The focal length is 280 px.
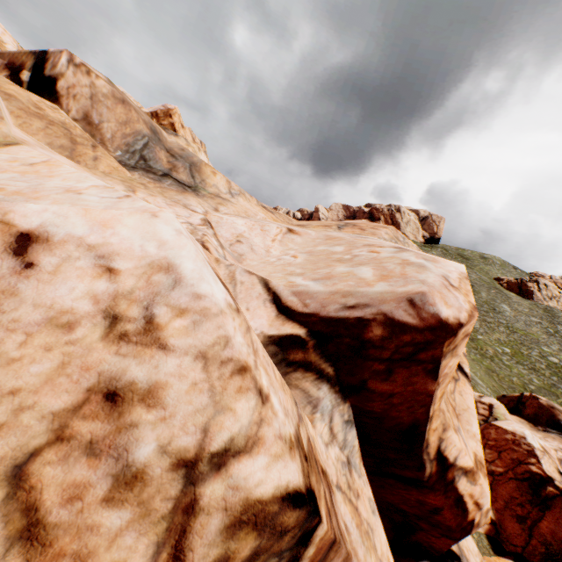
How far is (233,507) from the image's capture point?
291 cm

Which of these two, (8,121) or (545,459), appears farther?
(545,459)

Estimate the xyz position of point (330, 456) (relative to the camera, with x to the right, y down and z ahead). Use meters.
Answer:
(0.93, 3.27, 5.25)

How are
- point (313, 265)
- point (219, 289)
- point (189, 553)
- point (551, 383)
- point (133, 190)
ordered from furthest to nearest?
1. point (551, 383)
2. point (133, 190)
3. point (313, 265)
4. point (219, 289)
5. point (189, 553)

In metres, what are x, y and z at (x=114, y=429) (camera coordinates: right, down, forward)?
(-1.61, 1.44, 2.72)

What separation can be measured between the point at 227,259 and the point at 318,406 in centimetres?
427

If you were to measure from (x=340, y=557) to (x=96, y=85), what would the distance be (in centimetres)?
1555

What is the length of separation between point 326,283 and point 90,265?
4893 millimetres

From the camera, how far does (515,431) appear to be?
61.2 feet

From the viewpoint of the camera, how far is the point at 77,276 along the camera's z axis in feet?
10.0

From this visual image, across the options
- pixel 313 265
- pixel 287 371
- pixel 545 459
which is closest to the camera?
pixel 287 371

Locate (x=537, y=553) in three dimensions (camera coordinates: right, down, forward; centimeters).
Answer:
(1280, 1359, 1401)

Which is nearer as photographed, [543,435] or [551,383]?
[543,435]

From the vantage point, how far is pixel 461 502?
7520mm

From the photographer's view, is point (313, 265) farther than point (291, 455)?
Yes

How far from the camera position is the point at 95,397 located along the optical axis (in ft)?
9.00

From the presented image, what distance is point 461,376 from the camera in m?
10.5

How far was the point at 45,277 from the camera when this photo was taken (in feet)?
9.56

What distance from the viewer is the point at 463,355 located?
11.5 m

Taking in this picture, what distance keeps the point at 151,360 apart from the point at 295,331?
3.47m

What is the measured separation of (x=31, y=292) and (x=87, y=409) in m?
1.29

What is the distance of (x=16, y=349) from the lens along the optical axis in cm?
262

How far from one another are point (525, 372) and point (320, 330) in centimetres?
4378
